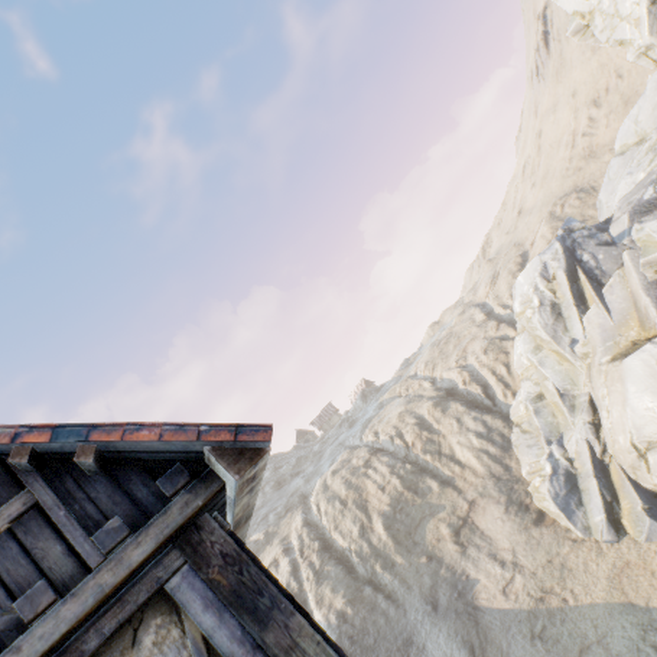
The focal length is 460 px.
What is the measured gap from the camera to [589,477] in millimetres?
22927

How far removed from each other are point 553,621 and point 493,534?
6.57m

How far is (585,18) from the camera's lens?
26.9m

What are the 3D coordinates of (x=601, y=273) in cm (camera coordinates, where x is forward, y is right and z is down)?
(2528, 1405, -269)

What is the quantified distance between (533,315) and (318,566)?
23180 mm

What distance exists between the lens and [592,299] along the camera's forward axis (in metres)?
25.4

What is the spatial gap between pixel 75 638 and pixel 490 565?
1062 inches

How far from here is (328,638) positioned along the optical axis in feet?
8.37

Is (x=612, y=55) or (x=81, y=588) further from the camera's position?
(x=612, y=55)

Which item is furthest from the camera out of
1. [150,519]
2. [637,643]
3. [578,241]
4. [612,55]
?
[612,55]

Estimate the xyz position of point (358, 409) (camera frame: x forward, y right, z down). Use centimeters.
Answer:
(7570, 477, 1362)

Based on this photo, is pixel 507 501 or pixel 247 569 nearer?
pixel 247 569

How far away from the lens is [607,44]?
2575 centimetres

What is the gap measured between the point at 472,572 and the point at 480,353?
65.5 feet

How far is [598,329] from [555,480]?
811cm

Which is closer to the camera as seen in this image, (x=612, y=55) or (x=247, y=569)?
(x=247, y=569)

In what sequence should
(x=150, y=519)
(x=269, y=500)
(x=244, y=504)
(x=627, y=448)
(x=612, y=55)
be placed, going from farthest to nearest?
(x=269, y=500)
(x=612, y=55)
(x=627, y=448)
(x=244, y=504)
(x=150, y=519)

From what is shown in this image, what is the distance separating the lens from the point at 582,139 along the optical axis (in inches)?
1937

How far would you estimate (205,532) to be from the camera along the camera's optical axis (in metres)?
2.50

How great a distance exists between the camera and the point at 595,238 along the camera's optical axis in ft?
84.8

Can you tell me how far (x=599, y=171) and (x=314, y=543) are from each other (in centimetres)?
4070

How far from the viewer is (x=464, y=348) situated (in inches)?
1785

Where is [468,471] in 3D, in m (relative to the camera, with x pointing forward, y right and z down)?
(31.53, 9.46, 9.89)
